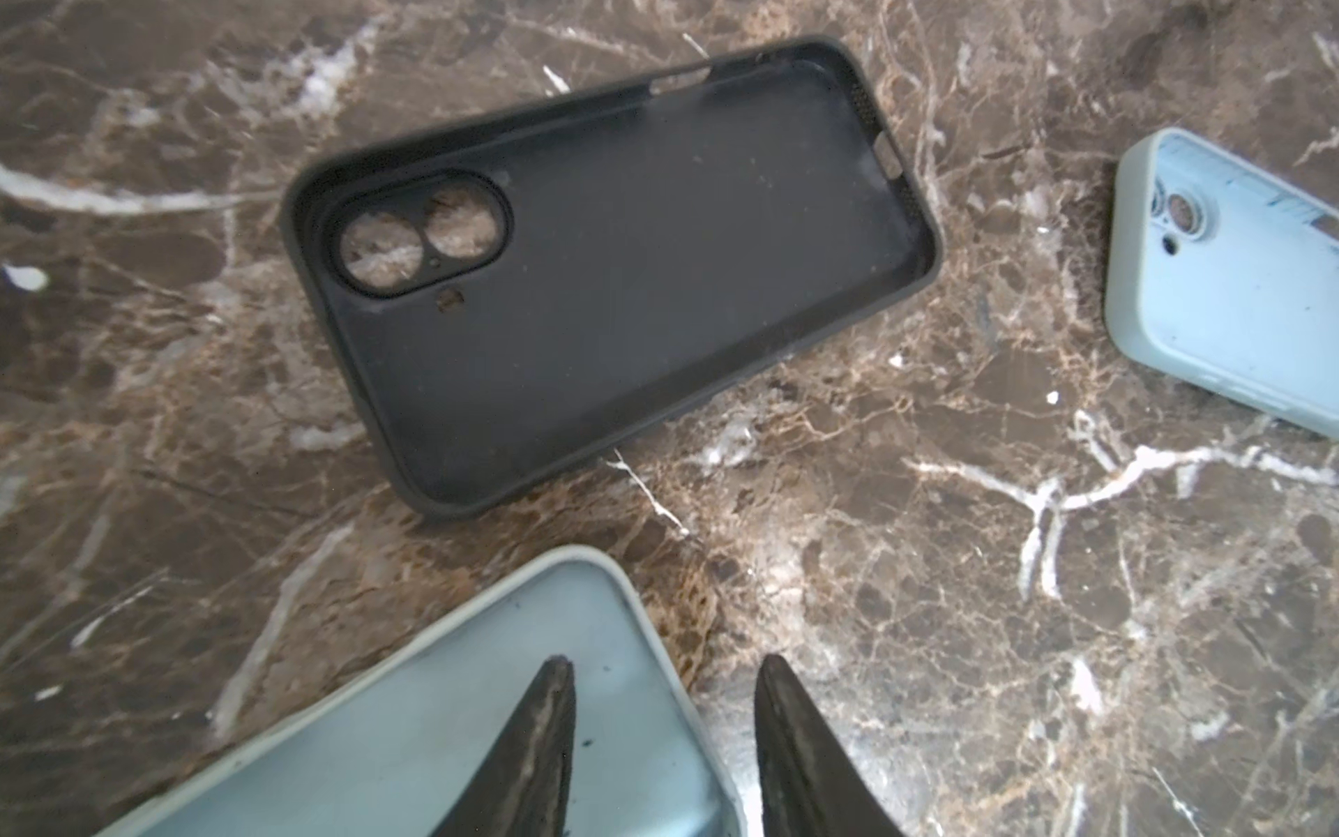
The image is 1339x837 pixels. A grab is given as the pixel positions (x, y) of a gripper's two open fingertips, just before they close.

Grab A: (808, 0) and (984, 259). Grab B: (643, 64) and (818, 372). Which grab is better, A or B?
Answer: B

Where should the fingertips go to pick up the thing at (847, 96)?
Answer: [[588, 80], [740, 415]]

